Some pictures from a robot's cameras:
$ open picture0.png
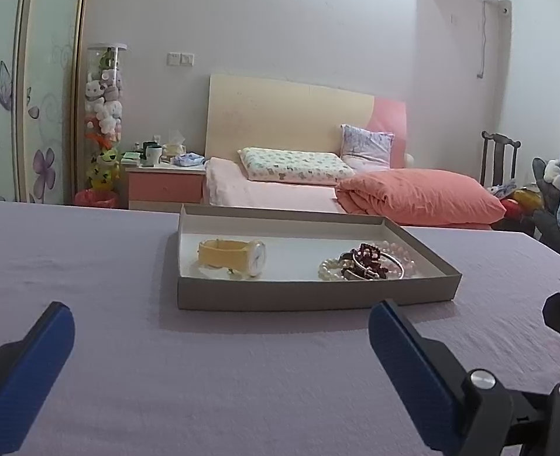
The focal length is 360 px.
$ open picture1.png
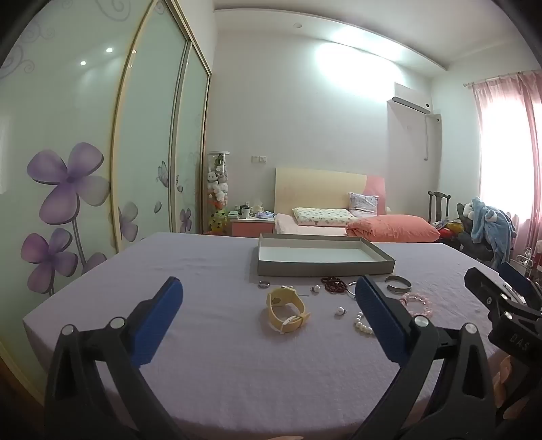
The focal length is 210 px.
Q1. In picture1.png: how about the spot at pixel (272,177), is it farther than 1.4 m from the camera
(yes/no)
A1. yes

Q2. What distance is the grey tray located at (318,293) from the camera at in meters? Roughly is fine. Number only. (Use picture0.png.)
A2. 0.3

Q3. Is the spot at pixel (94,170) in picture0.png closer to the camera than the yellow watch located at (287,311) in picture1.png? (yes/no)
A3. no

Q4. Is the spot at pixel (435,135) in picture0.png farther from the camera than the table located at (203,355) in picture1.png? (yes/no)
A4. yes

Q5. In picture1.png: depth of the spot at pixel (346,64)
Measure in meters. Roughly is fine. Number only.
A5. 2.1

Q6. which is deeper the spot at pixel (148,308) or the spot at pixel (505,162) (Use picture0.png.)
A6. spot at pixel (505,162)

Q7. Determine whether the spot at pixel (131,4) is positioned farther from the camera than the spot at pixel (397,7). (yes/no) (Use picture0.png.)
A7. no

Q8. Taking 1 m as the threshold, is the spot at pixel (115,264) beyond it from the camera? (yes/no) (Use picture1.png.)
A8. no

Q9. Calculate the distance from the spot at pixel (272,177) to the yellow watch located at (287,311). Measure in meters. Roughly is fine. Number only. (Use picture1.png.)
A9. 2.2

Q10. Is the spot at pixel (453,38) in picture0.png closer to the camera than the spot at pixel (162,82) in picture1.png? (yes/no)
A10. no

